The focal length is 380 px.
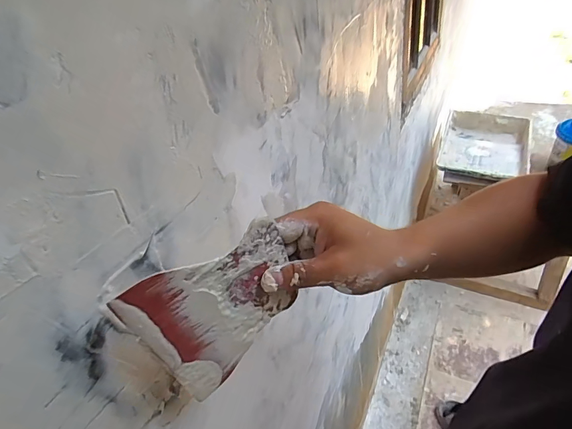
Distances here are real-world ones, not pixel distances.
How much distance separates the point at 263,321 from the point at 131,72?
186mm

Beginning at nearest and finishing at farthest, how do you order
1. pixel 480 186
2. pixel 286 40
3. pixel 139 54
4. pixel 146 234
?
pixel 139 54
pixel 146 234
pixel 286 40
pixel 480 186

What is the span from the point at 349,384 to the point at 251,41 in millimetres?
819

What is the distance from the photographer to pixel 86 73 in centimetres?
19.8

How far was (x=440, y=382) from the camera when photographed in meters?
1.224

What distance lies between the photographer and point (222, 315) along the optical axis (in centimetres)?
25.5

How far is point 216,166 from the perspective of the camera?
0.304 meters

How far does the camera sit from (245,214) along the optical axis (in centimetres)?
35.2

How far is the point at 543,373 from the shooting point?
30.7cm

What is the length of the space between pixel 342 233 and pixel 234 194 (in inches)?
4.41

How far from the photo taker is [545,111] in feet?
4.766

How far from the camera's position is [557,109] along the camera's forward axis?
146.1cm

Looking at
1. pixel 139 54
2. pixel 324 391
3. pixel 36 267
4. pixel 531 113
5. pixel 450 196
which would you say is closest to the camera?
pixel 36 267

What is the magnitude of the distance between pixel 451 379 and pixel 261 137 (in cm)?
121.9

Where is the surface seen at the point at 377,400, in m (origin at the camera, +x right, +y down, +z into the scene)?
(0.304, 0.612, 1.221)

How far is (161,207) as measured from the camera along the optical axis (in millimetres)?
260

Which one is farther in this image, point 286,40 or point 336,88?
point 336,88

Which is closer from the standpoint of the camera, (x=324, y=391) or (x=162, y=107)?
(x=162, y=107)

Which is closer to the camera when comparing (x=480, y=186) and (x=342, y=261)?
(x=342, y=261)

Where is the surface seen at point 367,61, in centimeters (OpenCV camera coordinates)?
(14.0, -26.1, 63.3)

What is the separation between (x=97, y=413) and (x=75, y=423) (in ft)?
0.046

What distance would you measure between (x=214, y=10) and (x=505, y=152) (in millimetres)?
1280

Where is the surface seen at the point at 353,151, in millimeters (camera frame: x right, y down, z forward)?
(117, -109, 636)
